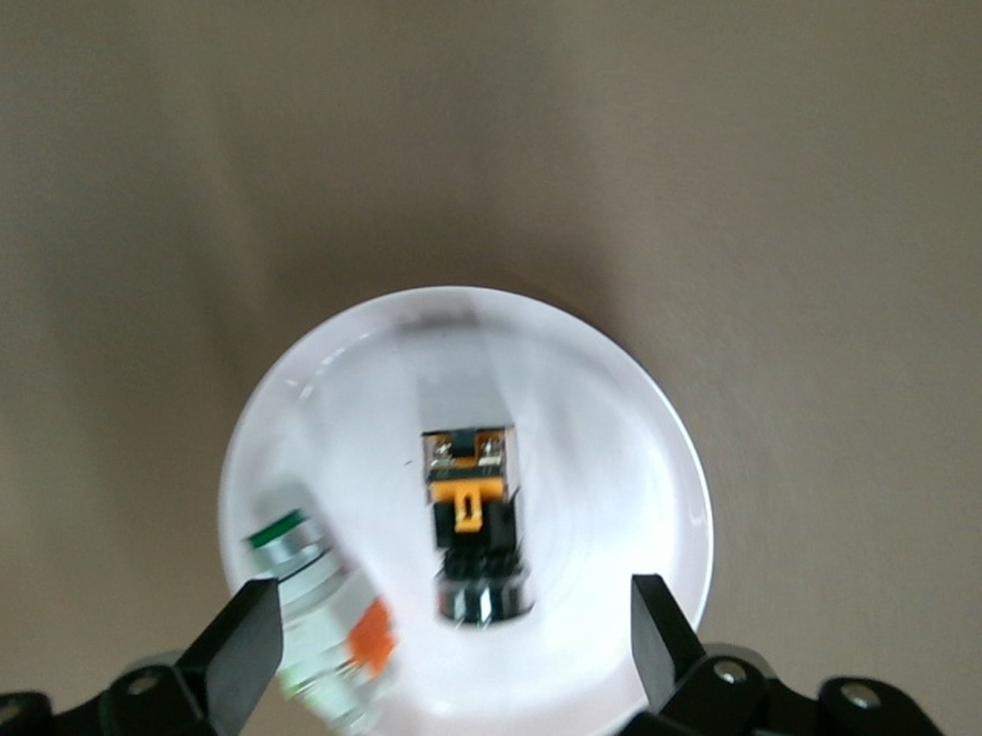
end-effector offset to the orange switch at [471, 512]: Right: 0.1 in, up: 0.3 in and forward: 1.4 in
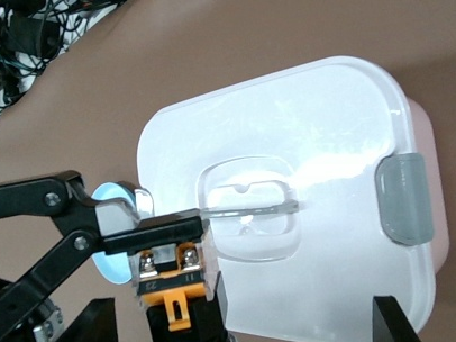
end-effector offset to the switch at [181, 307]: Left: 1.0 in, down: 0.2 in and forward: 0.3 in
